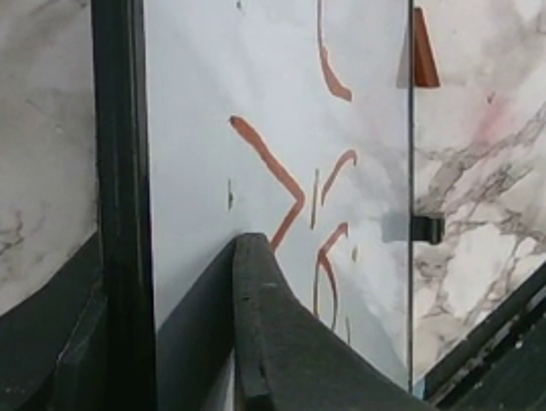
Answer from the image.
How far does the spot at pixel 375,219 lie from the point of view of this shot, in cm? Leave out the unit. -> 29
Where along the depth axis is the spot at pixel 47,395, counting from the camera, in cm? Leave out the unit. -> 8
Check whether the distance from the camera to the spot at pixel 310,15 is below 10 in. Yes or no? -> yes
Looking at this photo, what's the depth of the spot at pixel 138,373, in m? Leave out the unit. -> 0.11
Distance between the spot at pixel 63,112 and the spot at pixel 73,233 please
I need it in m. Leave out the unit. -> 0.05
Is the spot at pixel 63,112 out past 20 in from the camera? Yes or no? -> no
